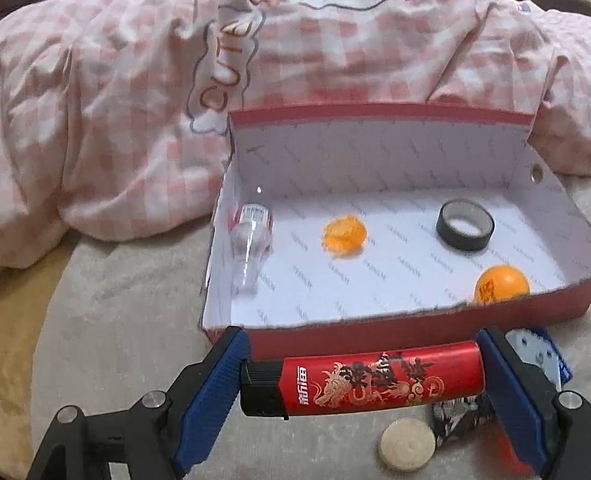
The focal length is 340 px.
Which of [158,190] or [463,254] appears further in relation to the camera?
[158,190]

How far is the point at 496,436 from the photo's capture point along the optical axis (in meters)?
0.15

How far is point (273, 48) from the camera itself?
0.26 meters

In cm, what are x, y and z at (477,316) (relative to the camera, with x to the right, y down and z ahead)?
(10.2, 4.4, 16.8)

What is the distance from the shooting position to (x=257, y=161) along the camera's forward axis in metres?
0.28

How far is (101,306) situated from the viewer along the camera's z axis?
0.24 meters

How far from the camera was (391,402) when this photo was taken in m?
0.09

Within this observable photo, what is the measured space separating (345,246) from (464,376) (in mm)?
169

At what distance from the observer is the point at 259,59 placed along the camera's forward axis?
26.3 centimetres

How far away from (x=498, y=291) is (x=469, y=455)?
0.10 meters

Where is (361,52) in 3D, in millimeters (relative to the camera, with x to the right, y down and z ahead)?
(52, -165, 260)

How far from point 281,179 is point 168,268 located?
0.12 meters

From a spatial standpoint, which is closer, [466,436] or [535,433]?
[535,433]

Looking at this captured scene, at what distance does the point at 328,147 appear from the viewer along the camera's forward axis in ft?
0.91

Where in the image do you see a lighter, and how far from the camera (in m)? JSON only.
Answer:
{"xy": [382, 385], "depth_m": 0.095}

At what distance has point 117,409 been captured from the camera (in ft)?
0.60

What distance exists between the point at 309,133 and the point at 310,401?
0.22 m
